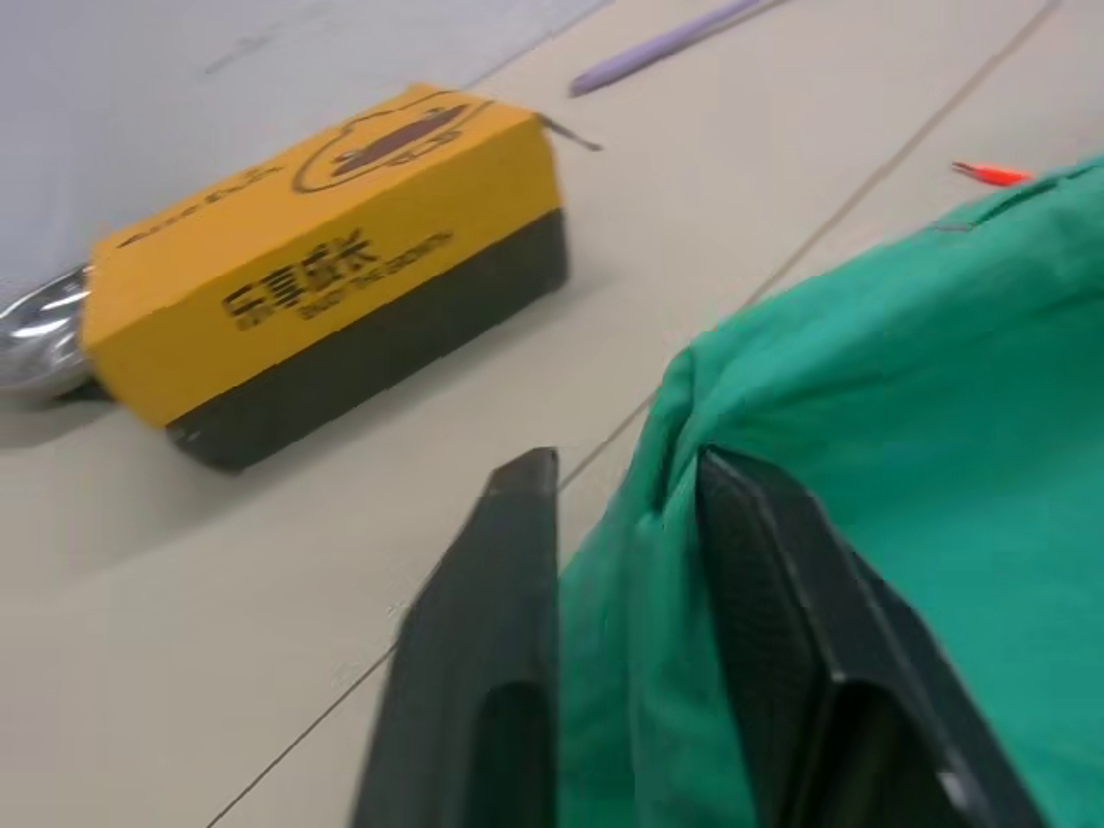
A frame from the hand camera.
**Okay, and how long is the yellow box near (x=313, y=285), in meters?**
Around 0.203 meters

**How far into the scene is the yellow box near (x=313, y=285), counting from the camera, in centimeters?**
Around 27.5 centimeters

